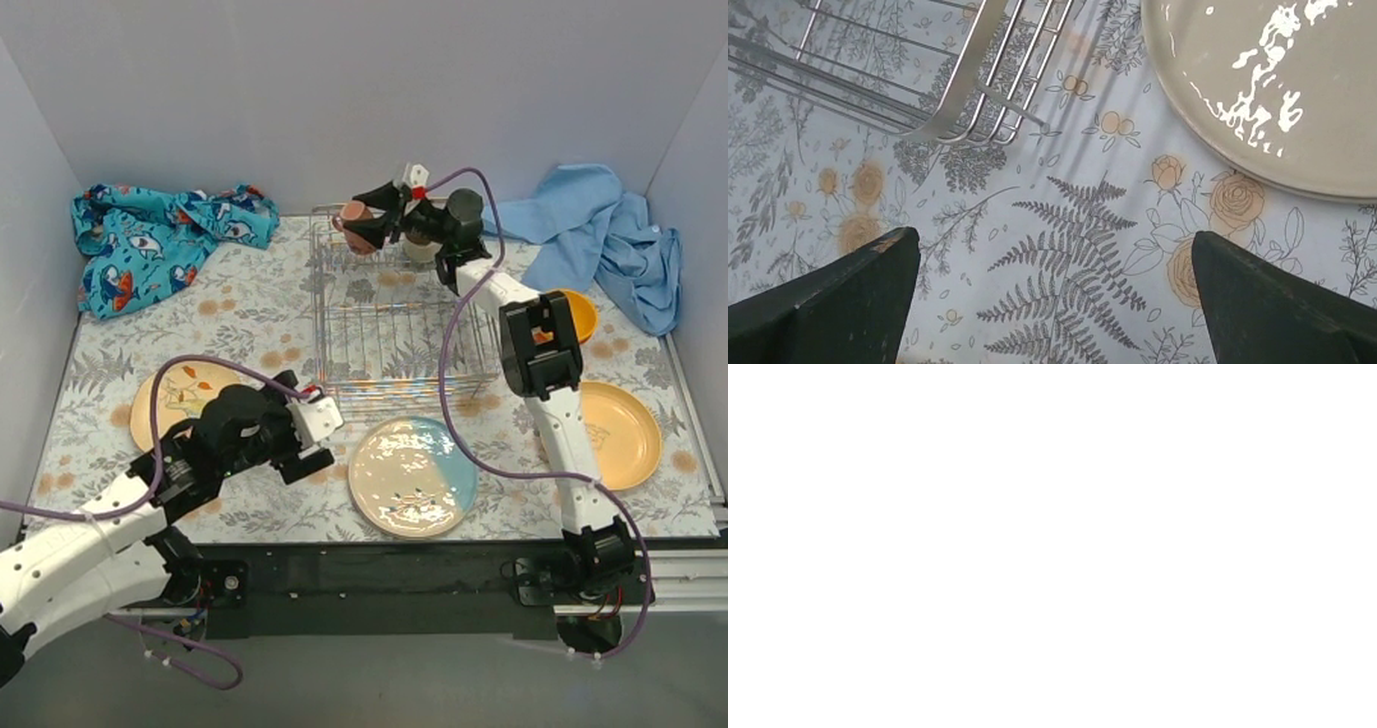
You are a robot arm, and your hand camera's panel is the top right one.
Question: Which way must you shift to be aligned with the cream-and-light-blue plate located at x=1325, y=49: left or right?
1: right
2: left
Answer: 1

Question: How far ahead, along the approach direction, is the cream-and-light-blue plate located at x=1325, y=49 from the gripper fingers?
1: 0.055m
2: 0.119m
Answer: 2

